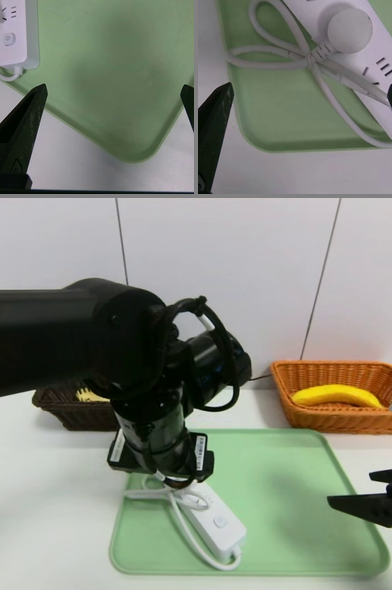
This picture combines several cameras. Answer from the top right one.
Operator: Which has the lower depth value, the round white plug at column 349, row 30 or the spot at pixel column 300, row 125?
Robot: The round white plug at column 349, row 30 is nearer the lens.
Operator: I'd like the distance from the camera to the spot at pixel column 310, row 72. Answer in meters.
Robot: Estimated at 0.203 m.
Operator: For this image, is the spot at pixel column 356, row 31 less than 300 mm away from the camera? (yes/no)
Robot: yes
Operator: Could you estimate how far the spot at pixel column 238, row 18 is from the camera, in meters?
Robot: 0.188 m or so.
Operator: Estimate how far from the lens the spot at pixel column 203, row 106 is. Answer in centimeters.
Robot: The depth is 9.8 cm.
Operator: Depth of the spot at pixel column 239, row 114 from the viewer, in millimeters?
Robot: I'd estimate 219 mm.
